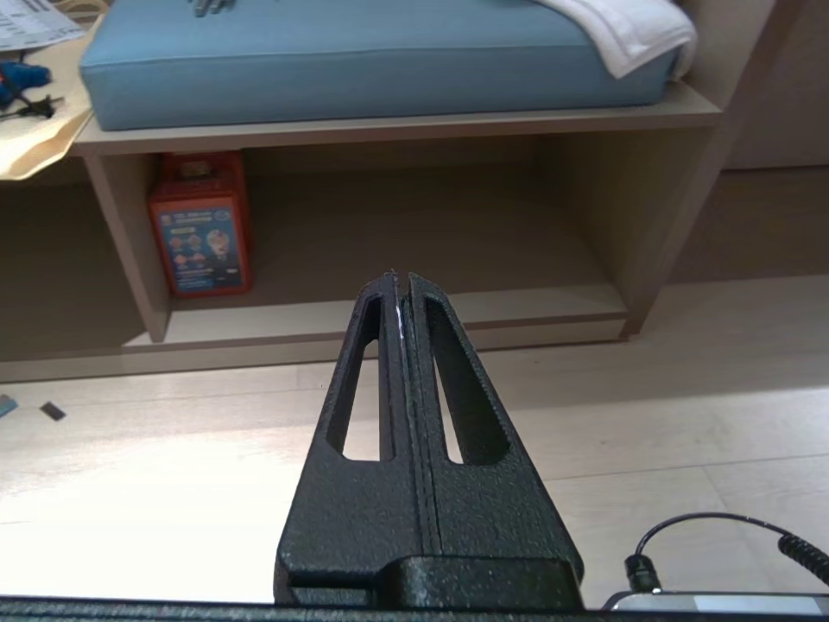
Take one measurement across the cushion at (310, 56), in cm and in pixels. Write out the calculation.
Actual size ≈ 59.1 cm
Endpoints: (80, 67), (592, 43)
Size in pixels = sqrt((592 - 80)^2 + (67 - 43)^2) = 513 px
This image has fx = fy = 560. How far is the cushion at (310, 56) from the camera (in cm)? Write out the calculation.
Depth = focal length * actual size / size in pixels = 560 * 59.1 / 513 = 64.5 cm
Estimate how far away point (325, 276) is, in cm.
101.3
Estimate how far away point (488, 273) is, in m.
1.019
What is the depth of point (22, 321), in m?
0.935
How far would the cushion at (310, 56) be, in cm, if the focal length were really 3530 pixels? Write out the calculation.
Depth = focal length * actual size / size in pixels = 3530 * 59.1 / 513 = 406.7 cm
